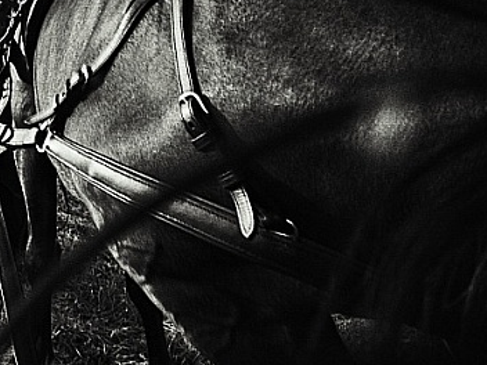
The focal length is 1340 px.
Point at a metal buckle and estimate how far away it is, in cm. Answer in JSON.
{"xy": [195, 119], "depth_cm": 196.8}
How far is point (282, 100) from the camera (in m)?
1.91
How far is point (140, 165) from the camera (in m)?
2.10
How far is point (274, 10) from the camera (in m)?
1.92
